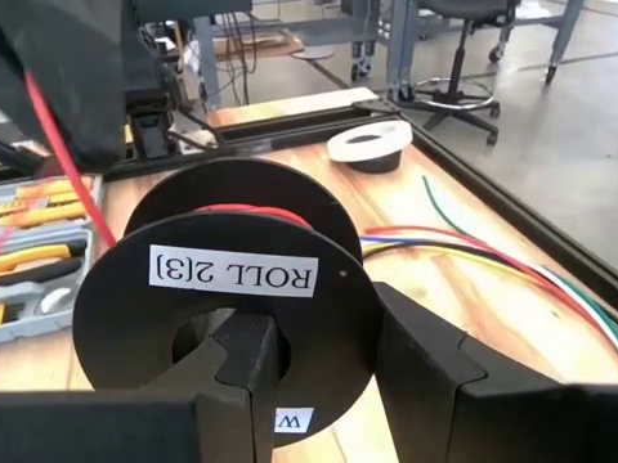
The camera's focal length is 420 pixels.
The depth of the spot at (x=424, y=437) is 7 cm.
The z-distance from the camera to the spot at (x=49, y=185) is 51 cm.
The depth of the black spool at pixel (x=223, y=278) is 8 cm.
The camera sees the spot at (x=603, y=100) at a depth of 285 cm.
The spot at (x=93, y=48) is at a depth of 11 cm.
For the spot at (x=1, y=52) versus the spot at (x=416, y=23), the deeper object is the spot at (x=416, y=23).
